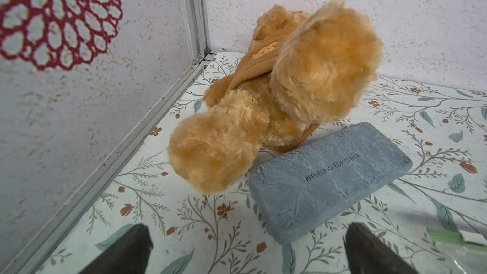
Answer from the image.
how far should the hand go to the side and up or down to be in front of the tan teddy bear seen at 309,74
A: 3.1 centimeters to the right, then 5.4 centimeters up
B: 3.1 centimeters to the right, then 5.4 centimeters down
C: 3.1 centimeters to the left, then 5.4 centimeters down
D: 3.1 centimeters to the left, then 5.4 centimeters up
A
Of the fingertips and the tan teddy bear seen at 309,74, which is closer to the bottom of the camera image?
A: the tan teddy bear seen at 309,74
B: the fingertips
B
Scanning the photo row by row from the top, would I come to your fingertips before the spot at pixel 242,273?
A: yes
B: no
A
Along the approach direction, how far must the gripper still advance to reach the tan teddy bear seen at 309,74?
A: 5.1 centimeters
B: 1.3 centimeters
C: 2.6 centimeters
A
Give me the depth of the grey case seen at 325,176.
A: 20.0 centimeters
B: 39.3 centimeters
A
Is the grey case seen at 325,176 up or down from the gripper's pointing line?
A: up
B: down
B
